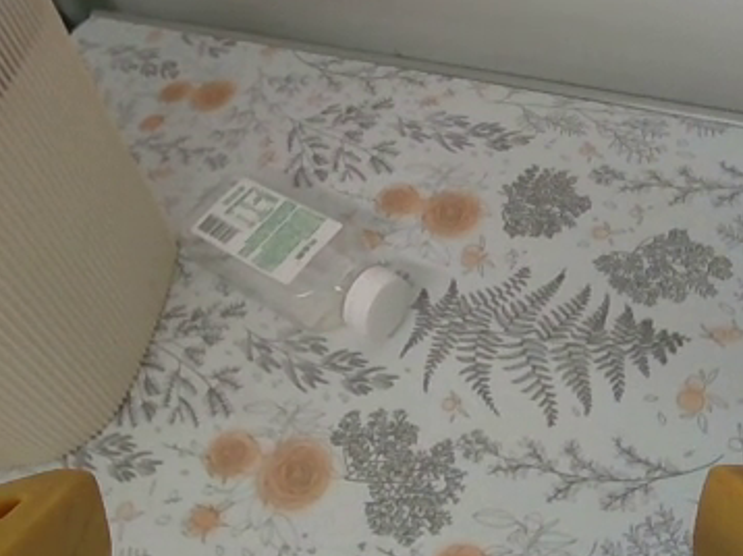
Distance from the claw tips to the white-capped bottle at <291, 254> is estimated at 40.3 cm.
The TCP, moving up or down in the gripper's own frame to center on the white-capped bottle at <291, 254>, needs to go 16.8 cm down.
